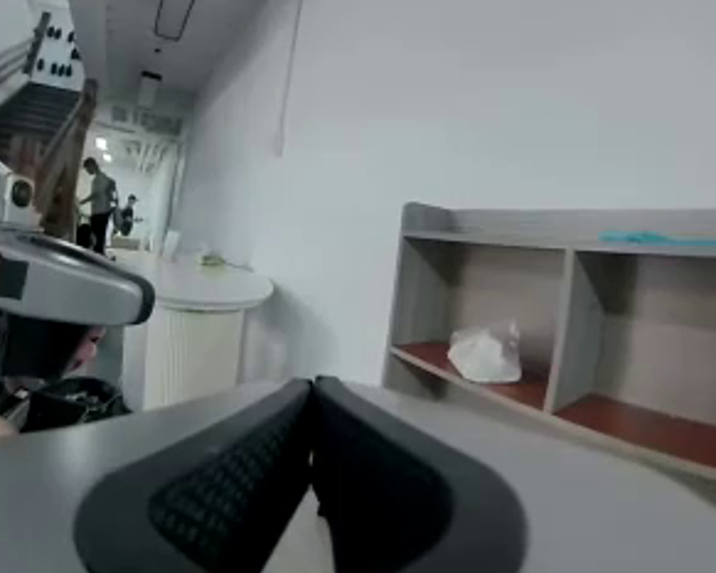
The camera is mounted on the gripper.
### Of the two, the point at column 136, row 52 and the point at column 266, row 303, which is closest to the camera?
point at column 266, row 303

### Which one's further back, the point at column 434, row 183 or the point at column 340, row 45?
point at column 340, row 45

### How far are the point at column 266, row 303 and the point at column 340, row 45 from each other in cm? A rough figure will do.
107

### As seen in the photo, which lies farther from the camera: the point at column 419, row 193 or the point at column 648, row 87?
point at column 419, row 193

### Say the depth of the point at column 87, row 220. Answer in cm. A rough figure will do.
446

